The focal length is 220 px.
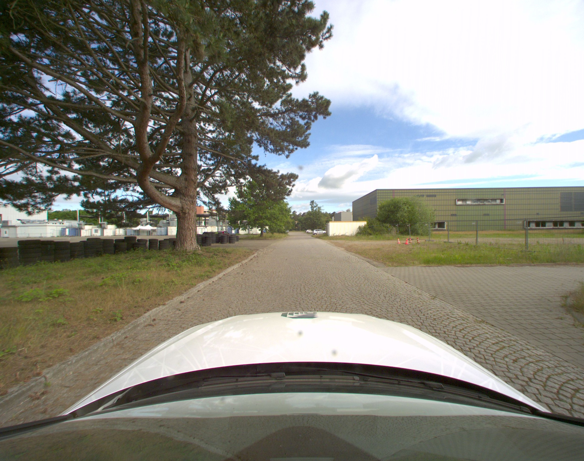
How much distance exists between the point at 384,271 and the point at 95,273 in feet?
30.4

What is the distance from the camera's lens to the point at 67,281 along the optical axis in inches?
207

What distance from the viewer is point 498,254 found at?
36.3 feet

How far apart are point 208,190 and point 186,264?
903 centimetres

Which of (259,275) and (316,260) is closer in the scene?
(259,275)

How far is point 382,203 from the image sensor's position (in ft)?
136

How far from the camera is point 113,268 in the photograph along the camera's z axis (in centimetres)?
706

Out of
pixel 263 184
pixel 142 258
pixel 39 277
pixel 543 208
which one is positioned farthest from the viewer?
pixel 543 208

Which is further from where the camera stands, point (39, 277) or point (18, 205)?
point (18, 205)

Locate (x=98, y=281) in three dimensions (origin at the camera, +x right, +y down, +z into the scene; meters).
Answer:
(-4.57, 1.19, 5.06)

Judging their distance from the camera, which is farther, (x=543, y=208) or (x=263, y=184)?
(x=543, y=208)

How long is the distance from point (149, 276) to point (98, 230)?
9088cm

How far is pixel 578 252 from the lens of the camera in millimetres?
9086

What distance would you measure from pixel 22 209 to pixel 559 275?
20.2m

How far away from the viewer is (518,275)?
22.2ft

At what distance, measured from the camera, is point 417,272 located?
754 centimetres

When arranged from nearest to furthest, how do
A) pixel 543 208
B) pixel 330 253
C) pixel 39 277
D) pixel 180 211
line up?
pixel 39 277 → pixel 180 211 → pixel 330 253 → pixel 543 208

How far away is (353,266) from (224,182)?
614 inches

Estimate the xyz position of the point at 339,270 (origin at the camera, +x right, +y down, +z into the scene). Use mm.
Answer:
(1605, 1497, 8015)

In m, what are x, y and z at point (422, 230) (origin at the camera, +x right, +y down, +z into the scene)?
(18.70, 0.19, 32.26)

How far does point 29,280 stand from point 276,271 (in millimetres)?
6327

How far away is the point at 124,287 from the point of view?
4835 millimetres

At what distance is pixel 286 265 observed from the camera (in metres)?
9.30
